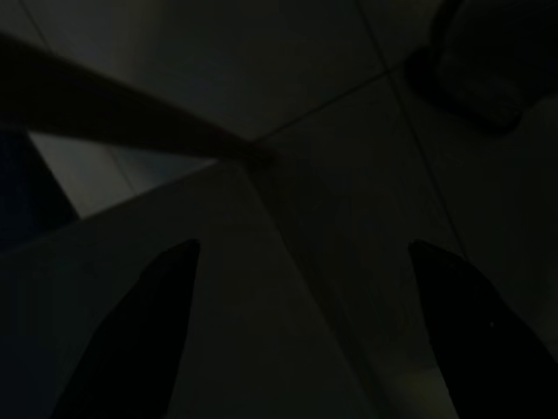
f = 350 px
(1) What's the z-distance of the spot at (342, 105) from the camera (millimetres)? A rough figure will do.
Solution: The depth is 589 mm.
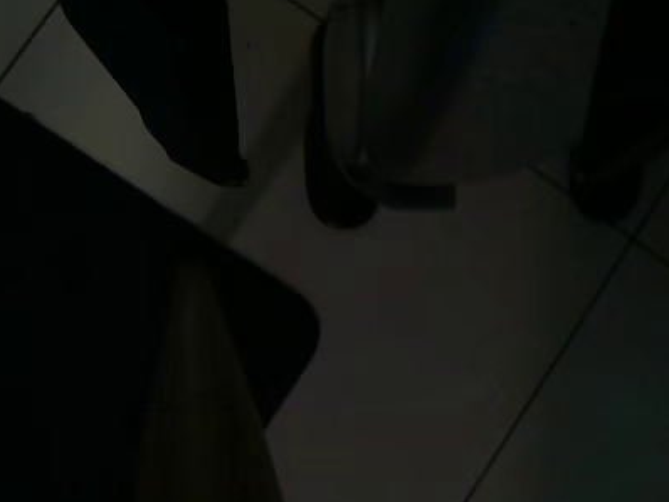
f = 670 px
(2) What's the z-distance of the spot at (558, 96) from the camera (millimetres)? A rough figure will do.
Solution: The depth is 172 mm.
